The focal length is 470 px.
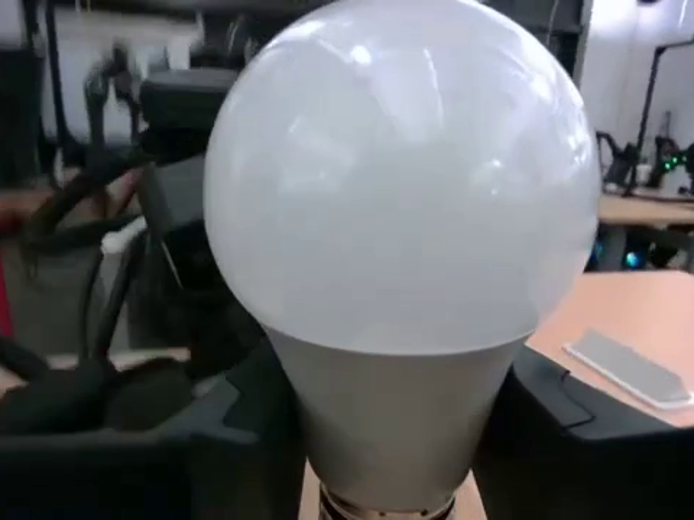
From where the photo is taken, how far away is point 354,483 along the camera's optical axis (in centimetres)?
7.8

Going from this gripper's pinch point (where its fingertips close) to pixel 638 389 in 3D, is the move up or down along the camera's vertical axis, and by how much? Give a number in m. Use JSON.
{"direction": "down", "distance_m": 0.151}

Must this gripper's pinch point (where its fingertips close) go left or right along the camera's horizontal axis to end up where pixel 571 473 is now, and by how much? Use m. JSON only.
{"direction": "right", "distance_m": 0.018}

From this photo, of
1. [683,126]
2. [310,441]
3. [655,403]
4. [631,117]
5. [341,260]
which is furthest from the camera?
[631,117]

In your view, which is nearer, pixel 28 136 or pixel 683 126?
pixel 28 136

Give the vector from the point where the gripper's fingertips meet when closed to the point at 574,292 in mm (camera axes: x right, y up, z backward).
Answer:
(479, -52, -898)

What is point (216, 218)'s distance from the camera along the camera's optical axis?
65 millimetres

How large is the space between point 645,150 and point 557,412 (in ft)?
13.410

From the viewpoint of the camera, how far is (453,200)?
0.054 metres

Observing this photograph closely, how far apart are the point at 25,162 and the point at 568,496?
2475 mm

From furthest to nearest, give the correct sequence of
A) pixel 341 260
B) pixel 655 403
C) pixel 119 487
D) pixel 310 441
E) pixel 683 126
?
1. pixel 683 126
2. pixel 655 403
3. pixel 310 441
4. pixel 341 260
5. pixel 119 487

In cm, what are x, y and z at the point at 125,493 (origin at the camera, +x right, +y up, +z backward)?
(-1.6, -1.7, -3.4)

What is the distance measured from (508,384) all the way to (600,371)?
68.3 centimetres

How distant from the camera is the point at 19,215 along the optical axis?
166.6cm

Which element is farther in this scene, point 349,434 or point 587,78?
point 587,78

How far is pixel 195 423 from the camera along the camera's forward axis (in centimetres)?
6.0

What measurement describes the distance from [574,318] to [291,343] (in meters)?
0.903

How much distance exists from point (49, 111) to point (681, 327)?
9.064ft

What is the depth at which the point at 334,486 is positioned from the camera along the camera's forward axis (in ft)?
0.267

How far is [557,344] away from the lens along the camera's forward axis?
746 millimetres

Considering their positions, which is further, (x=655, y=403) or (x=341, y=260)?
(x=655, y=403)

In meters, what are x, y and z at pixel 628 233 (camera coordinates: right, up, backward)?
(1.600, 0.152, -2.647)

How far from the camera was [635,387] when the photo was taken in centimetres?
61.0

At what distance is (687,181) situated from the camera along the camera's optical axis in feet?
9.842

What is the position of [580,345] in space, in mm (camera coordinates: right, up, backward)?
(358, -132, -717)

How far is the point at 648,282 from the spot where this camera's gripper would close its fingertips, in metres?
1.231
